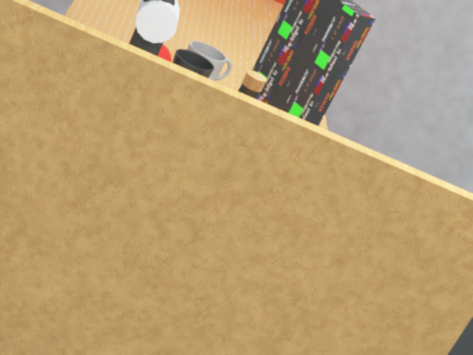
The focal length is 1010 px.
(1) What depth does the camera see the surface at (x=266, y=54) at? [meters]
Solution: 2.2 metres
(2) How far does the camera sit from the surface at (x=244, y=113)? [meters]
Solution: 1.1 metres
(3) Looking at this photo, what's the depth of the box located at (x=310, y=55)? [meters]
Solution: 2.1 metres
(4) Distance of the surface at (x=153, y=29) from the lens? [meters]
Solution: 1.9 metres
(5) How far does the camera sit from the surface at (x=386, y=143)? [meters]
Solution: 4.2 metres
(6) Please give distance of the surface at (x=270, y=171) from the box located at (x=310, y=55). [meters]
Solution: 1.0 metres
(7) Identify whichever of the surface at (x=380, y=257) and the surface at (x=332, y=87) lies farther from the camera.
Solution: the surface at (x=332, y=87)
